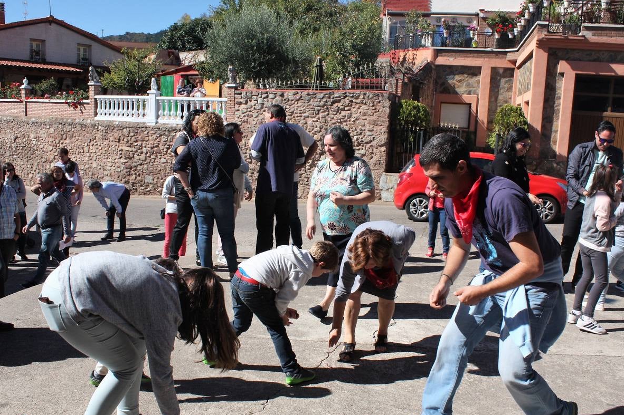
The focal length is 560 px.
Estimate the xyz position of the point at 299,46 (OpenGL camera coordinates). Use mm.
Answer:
(-513, 6421, -22324)

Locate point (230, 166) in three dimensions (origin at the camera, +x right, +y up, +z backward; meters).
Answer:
(-0.87, 0.44, -6.01)

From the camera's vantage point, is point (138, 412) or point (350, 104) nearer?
point (138, 412)

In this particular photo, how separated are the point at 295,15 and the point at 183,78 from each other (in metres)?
13.9

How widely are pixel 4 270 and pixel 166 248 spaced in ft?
6.98

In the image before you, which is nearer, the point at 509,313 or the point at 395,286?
the point at 509,313

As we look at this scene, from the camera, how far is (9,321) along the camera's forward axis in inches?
209

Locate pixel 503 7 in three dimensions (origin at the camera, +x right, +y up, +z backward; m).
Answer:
(11.44, 11.99, -33.56)

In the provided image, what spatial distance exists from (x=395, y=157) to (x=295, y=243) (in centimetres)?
874

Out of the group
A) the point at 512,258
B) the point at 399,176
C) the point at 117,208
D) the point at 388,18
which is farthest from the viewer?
the point at 388,18

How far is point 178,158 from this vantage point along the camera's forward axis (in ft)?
19.7

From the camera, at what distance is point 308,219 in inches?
220

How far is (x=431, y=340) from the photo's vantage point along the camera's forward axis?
4.87m

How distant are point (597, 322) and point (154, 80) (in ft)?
49.9

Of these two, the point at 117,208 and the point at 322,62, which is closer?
the point at 117,208

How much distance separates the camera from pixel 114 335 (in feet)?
9.39

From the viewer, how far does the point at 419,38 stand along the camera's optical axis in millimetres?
23066

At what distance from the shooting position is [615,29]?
49.6 ft

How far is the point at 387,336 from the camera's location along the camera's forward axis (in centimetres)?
480

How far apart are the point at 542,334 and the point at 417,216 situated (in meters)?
7.99

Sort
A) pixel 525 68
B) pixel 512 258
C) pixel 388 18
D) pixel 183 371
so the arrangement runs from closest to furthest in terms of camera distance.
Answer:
pixel 512 258, pixel 183 371, pixel 525 68, pixel 388 18

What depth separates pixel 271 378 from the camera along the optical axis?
4122 millimetres

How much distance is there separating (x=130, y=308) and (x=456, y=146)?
6.08ft
